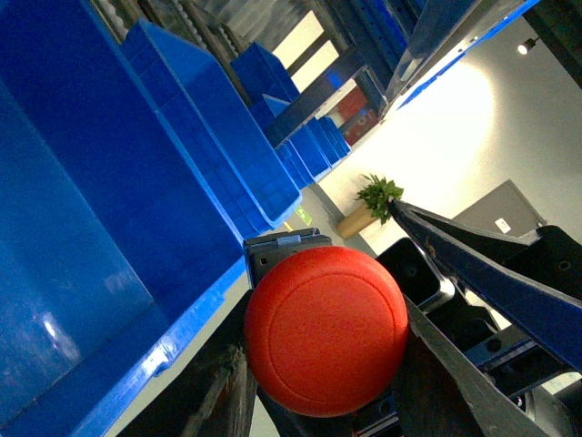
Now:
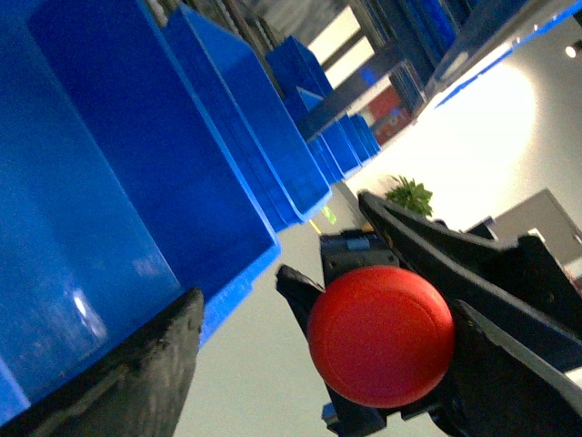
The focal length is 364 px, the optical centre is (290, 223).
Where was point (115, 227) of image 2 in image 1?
[83, 246]
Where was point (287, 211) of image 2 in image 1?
[258, 219]
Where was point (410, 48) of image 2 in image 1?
[369, 54]
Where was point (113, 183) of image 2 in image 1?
[79, 202]
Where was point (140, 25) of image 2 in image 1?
[97, 44]
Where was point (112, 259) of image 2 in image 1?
[82, 279]
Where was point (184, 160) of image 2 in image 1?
[150, 176]
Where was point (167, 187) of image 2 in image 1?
[135, 203]
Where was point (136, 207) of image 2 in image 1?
[105, 224]
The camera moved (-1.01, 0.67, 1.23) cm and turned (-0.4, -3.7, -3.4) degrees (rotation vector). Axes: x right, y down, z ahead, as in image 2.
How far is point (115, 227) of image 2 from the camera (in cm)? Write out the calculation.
Match in image 1: (83, 246)
Lens distortion: small
Corrected for the turn = (83, 246) rotated by (0.4, 3.7, 3.4) degrees = (112, 232)
Parallax in y = 232 − 227 = 5 px, too small to triangulate
Depth by eye ≈ 47.1 cm
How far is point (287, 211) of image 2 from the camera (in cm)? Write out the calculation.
Match in image 1: (258, 219)
Lens distortion: small
Corrected for the turn = (258, 219) rotated by (0.4, 3.7, 3.4) degrees = (282, 215)
Parallax in x = 282 − 287 = -5 px, too small to triangulate
Depth by eye ≈ 62.2 cm
